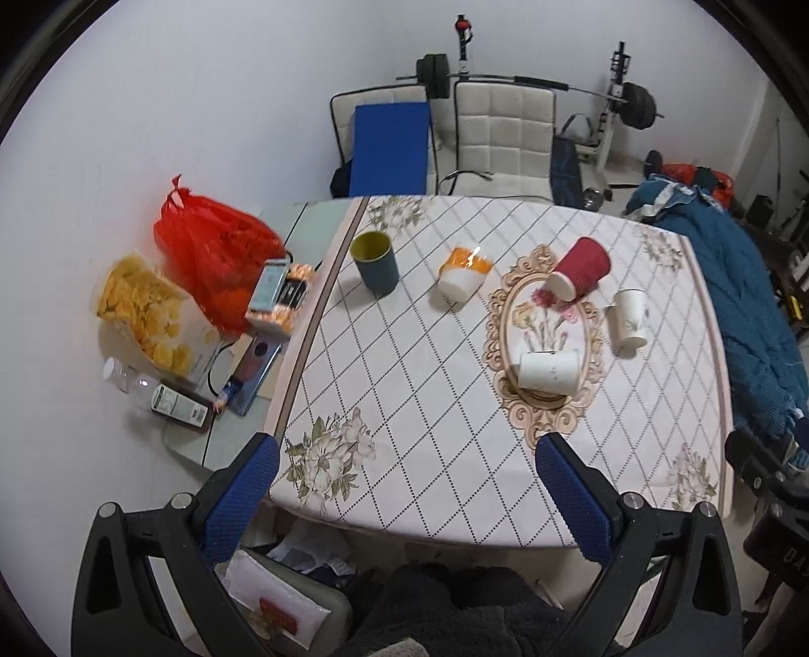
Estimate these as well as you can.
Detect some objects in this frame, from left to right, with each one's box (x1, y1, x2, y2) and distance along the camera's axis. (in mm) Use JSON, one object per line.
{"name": "yellow floral plastic bag", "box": [96, 253, 220, 384], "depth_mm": 432}
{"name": "clear plastic bottle", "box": [103, 358, 214, 433], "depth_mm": 442}
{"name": "red plastic bag", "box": [153, 176, 286, 334], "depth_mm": 491}
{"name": "smartphone", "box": [227, 334, 282, 416], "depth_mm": 525}
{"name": "smartphone", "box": [248, 259, 290, 312], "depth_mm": 522}
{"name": "white chair", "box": [330, 84, 437, 195], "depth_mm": 961}
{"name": "dark green cup", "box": [350, 231, 399, 297], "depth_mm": 520}
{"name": "blue board", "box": [350, 102, 429, 197], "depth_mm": 991}
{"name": "orange and white cup", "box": [437, 245, 493, 303], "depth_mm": 482}
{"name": "white chair", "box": [450, 80, 555, 203], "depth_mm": 974}
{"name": "white paper cup", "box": [518, 350, 580, 396], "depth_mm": 390}
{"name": "dark red cup", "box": [545, 237, 611, 302], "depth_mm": 454}
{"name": "white paper cup", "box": [613, 289, 648, 350], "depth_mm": 419}

